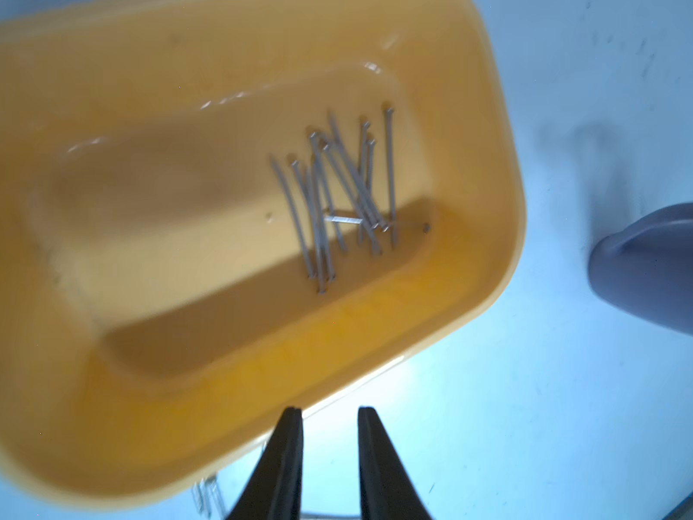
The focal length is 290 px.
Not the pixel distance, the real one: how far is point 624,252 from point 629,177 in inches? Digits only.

3.1

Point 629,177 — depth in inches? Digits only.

10.7

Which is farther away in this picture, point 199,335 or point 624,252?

point 624,252

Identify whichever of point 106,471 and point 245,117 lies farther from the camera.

point 245,117

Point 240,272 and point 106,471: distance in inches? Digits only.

3.9

